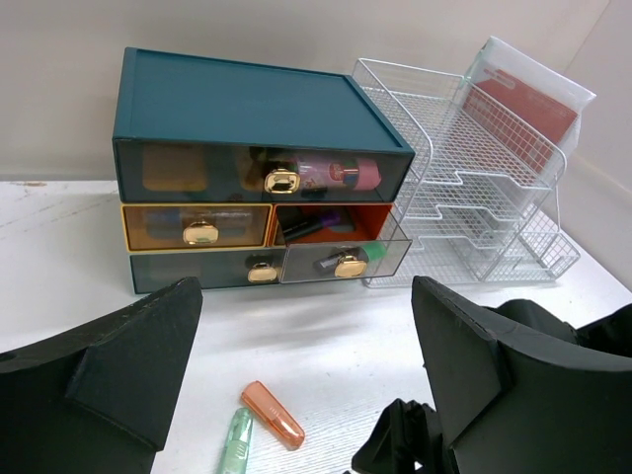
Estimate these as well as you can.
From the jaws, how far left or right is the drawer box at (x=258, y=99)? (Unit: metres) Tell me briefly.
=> Approximately 0.068 m to the left.
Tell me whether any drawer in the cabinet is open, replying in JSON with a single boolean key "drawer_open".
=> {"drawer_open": true}
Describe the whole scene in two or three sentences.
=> A dark teal cabinet with clear-fronted drawers and gold-coloured handles stands on a white surface, with one drawer pulled open and small items visible inside. To its right is a white wire rack with several tiers, holding a clear bag with something reddish in it. In the foreground, an orange-brown object and a green one lie on the surface near two dark gripper fingers.
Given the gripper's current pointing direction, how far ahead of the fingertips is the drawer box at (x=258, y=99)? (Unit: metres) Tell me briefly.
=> Estimated 0.356 m.
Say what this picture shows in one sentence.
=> The picture shows a small teal drawer unit with one drawer open, next to a white wire rack on a white surface, seen from between the dark fingers of a gripper.
